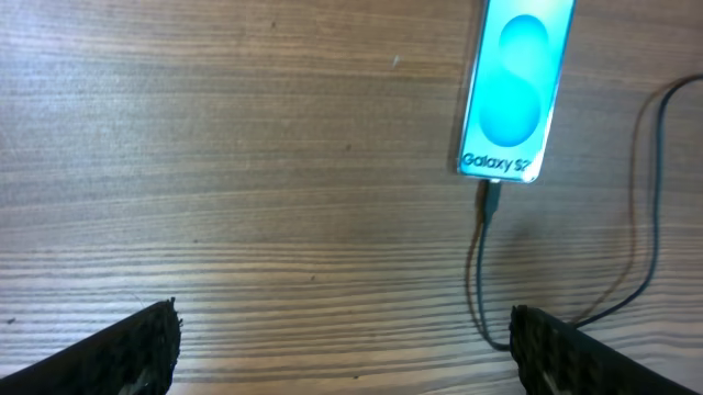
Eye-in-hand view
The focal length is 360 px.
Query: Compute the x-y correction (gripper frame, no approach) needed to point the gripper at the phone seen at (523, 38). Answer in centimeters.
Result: 12.5 cm right, then 6.4 cm up
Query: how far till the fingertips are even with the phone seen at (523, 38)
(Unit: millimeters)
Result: 212 mm
